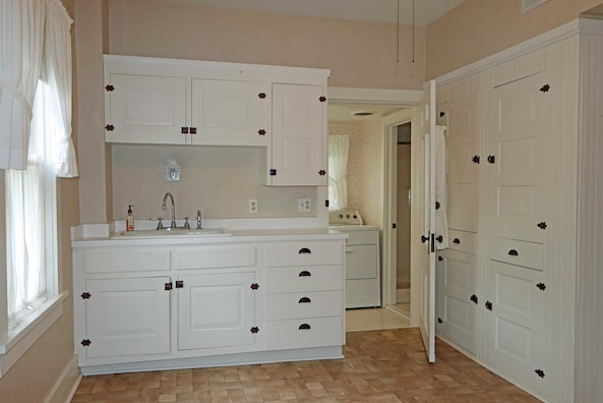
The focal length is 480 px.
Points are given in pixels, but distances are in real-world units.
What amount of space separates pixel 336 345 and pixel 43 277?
213cm

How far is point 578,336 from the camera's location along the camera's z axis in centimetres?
280

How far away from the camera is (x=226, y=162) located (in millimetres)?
4038

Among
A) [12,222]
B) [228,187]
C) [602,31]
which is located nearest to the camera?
[12,222]

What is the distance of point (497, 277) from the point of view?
11.3 ft

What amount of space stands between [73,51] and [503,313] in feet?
11.5

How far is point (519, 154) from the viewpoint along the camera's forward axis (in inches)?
127

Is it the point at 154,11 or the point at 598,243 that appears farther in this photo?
the point at 154,11

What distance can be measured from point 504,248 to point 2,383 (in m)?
3.00

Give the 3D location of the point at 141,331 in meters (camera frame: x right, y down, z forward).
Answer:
(-1.11, 0.90, 3.35)

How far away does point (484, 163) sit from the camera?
3575 mm

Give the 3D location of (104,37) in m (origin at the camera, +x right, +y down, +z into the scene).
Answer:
(-1.44, -1.20, 3.52)

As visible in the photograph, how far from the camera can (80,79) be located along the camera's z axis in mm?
3398

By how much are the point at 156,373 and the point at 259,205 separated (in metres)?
1.55

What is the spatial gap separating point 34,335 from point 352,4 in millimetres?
3270

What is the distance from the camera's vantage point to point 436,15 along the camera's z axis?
166 inches

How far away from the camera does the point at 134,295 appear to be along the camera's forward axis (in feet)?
10.9

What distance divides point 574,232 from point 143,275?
2727 millimetres

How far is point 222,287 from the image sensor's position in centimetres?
349

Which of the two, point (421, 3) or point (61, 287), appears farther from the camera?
point (421, 3)

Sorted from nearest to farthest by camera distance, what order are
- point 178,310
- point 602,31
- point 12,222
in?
point 12,222 < point 602,31 < point 178,310

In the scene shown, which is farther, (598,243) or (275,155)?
(275,155)

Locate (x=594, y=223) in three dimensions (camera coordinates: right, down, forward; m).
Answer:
(1.68, 0.13, 2.80)
